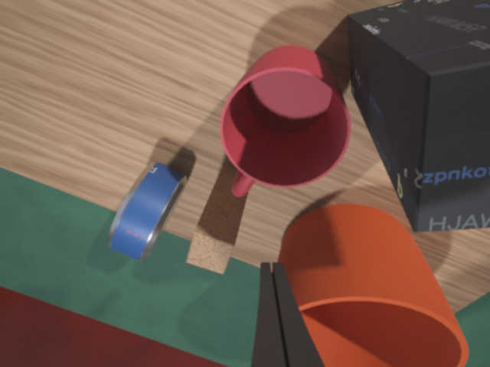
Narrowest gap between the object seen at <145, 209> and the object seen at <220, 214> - 2.4 centimetres
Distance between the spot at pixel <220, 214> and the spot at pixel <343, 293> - 10.2 centimetres
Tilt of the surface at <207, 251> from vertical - 90°
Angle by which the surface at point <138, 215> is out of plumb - 52°
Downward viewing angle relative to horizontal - 55°
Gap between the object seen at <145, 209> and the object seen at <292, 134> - 4.5 centimetres
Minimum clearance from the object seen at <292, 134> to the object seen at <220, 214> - 1.2 centimetres
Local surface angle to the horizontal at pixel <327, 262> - 88°
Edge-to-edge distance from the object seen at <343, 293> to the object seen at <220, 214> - 5.0 centimetres
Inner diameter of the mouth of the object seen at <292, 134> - 7.0 centimetres
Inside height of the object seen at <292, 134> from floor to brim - 7.5 centimetres
